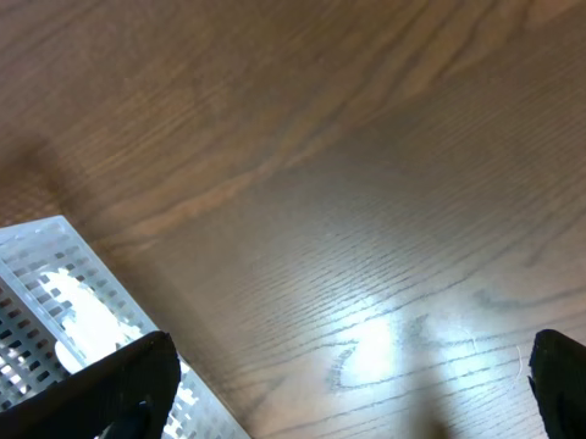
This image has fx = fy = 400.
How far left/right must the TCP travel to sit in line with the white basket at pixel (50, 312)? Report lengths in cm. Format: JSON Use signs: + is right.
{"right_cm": -23.5}
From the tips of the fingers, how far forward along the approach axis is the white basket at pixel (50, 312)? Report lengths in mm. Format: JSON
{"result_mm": 178}
